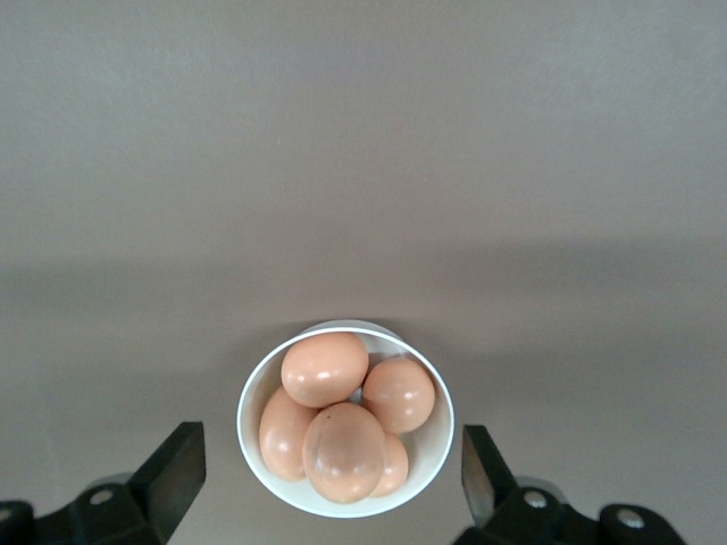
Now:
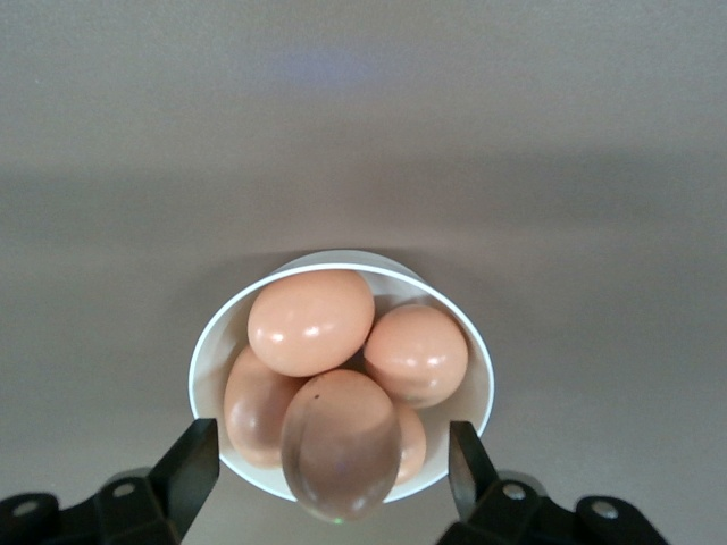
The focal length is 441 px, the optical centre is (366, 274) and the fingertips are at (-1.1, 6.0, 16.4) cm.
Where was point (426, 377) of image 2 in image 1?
[404, 409]
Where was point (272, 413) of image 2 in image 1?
[295, 436]
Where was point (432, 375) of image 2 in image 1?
[408, 407]
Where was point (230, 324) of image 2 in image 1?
[267, 372]
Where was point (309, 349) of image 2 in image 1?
[322, 387]
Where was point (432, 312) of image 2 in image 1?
[410, 363]
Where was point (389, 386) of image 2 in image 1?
[378, 415]
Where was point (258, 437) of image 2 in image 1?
[285, 456]
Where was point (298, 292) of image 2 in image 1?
[315, 347]
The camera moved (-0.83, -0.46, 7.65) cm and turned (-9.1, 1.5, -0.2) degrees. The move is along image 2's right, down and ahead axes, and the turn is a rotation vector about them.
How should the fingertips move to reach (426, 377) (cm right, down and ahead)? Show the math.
In image 1: (404, 409)
Lens distortion: small
With the camera's turn undone = (404, 409) rotated by (9.1, -1.5, 0.2) degrees = (391, 335)
Shift in y = 335 - 377 = -42 px
Pixels from centre = 335 - 274 = 61 px
Depth = (focal length × move down - pixels from centre × move ahead) / shift = (441 × (-0.46) - 61 × 7.65) / (-42) = (-202.86 - 466.65) / (-42) = -669.51 / (-42) = 15.9 cm
Right of the camera = (x - centre x) × depth / focal length = (426 - 366) × 15.9 / 441 = 2.2 cm
Down from the camera = (y - centre y) × depth / focal length = (377 - 274) × 15.9 / 441 = 3.7 cm
Offset = (right, down, depth) - fingertips = (2.2, 3.7, 15.9) - (-1.1, 6.0, 16.4) = (3.3, -2.3, -0.5) cm
Between the fingers? no
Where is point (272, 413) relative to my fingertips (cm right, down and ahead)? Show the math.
In image 1: (295, 436)
Lens distortion: small
With the camera's turn undone = (295, 436) rotated by (9.1, -1.5, 0.2) degrees = (286, 361)
Shift in y = 361 - 413 = -52 px
Pixels from centre = 361 - 274 = 87 px
Depth = (focal length × move down - pixels from centre × move ahead) / shift = (441 × (-0.46) - 87 × 7.65) / (-52) = (-202.86 - 665.55) / (-52) = -868.41 / (-52) = 16.7 cm
Right of the camera = (x - centre x) × depth / focal length = (272 - 366) × 16.7 / 441 = -3.6 cm
Down from the camera = (y - centre y) × depth / focal length = (413 - 274) × 16.7 / 441 = 5.3 cm
Offset = (right, down, depth) - fingertips = (-3.6, 5.3, 16.7) - (-1.1, 6.0, 16.4) = (-2.5, -0.7, 0.3) cm
Between the fingers? maybe
